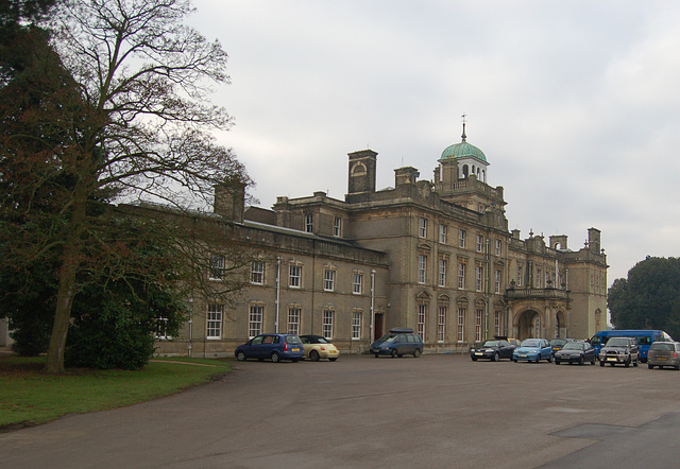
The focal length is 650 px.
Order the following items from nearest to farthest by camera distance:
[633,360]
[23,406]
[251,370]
[23,406]
[251,370]
[633,360]

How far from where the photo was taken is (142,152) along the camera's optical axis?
72.1ft

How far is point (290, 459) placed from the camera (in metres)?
9.77

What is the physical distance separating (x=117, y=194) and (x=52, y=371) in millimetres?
6372

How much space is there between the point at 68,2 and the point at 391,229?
3450cm

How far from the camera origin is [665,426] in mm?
13602

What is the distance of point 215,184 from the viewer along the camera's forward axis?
2273cm

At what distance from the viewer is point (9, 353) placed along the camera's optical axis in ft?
102

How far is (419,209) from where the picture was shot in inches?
2085

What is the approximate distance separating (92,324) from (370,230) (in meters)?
32.4

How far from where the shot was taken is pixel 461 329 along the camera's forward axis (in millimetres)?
59906

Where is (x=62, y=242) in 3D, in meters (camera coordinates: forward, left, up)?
(19.64, 8.46, -0.24)

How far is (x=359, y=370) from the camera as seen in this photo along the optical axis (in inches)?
1154

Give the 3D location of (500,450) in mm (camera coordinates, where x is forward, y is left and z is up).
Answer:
(10672, -2662, -3575)

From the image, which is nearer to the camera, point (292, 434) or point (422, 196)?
point (292, 434)

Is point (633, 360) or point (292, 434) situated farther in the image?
point (633, 360)

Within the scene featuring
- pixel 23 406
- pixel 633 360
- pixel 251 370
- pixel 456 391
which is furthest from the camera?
pixel 633 360

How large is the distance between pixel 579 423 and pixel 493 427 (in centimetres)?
206

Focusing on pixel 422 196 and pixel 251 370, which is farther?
pixel 422 196

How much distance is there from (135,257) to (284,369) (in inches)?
435

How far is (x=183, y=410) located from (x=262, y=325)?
25758 millimetres

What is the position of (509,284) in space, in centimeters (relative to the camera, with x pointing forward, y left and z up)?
(7150, -1878, -559)

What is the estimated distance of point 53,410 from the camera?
14.5 metres
